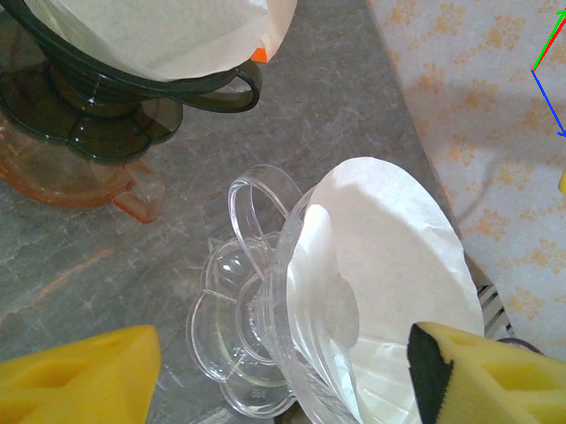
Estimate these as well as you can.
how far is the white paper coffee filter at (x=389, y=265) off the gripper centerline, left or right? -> Right 5.1cm
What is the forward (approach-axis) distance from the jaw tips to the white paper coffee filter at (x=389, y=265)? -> 7.0cm
